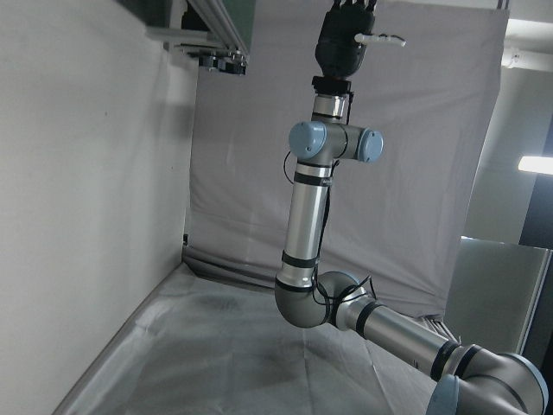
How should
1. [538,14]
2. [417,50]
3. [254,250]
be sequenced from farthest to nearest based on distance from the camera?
[538,14] → [254,250] → [417,50]

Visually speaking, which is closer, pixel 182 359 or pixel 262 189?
pixel 182 359

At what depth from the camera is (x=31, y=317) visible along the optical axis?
57.9 centimetres

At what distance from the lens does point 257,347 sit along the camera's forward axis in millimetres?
1037

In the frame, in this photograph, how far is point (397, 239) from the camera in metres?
1.345

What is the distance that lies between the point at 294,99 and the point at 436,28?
489mm

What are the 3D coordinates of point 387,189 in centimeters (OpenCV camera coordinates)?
(36.4, -5.9, 132.2)

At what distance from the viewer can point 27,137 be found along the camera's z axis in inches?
20.43

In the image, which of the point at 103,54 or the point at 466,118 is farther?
the point at 466,118

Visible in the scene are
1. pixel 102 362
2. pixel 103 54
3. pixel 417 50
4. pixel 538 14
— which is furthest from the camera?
pixel 538 14

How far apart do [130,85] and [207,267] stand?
758 mm

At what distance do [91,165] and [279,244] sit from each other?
80.6 cm

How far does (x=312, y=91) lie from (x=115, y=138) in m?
0.719

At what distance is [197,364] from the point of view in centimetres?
92.6

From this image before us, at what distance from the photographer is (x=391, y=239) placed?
1.347m

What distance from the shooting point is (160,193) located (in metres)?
1.086

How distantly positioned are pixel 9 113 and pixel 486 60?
1279 mm

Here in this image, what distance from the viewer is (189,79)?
1.222 metres

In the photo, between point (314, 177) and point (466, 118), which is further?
point (466, 118)

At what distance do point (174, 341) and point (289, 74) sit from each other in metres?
0.872

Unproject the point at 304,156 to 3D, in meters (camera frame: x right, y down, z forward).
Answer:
(0.054, -0.102, 0.808)

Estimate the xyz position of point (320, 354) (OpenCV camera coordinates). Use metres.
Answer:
(0.114, 0.387, 1.051)

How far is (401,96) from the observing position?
127.1 cm
